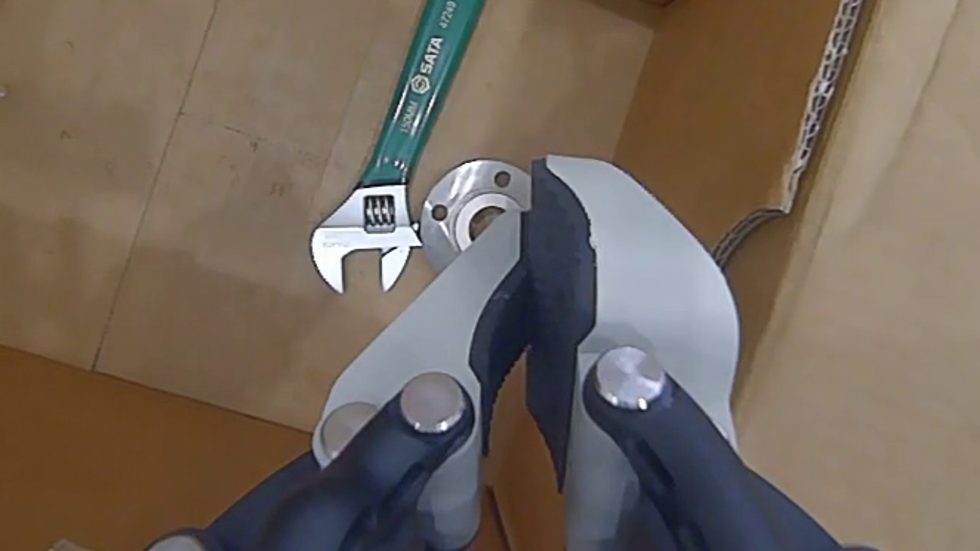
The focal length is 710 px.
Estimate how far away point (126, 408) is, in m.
0.263
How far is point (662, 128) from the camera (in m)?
0.258
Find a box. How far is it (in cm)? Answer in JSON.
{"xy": [15, 12], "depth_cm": 27.4}
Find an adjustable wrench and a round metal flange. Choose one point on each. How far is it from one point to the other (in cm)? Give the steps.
Adjustable wrench: at (378, 218), depth: about 29.5 cm
Round metal flange: at (477, 191), depth: about 30.0 cm
Offset across the image: about 4.2 cm
Depth offset = 30.0 - 29.5 = 0.5 cm
Distance = sqrt(offset across the image^2 + depth offset^2) = sqrt(4.2^2 + 0.5^2) = 4.2 cm
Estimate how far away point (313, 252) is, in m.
0.295
